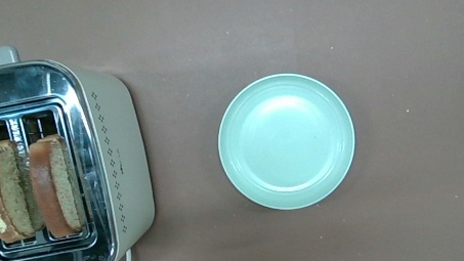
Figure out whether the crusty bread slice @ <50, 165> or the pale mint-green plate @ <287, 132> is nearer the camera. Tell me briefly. Should be the crusty bread slice.
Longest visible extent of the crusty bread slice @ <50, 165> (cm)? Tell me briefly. 10.1 cm end to end.
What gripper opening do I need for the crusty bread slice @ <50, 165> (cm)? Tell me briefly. 4.3 cm
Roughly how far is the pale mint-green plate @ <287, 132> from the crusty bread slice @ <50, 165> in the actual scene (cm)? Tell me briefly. Estimated: 32.3 cm.
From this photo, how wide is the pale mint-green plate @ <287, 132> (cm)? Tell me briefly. I'd put it at 19.8 cm.
